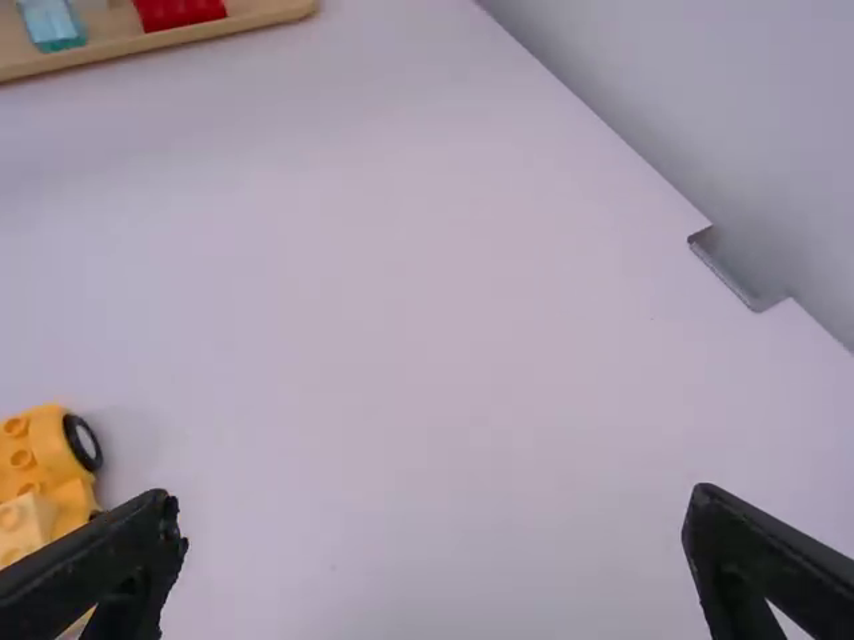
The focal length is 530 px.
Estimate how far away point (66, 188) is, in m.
0.32
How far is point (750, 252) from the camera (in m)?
0.36
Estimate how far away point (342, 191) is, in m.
0.34
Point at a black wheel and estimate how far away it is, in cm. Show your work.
Position in the image: (82, 439)
Endpoints: (68, 413), (97, 470)
Apparent size = √((97 − 68)² + (470 − 413)²) = 64 px
Physical size ≈ 2.9 cm
Depth = focal length × physical size / apparent size = 530 × 2.9 / 64 = 24.0 cm
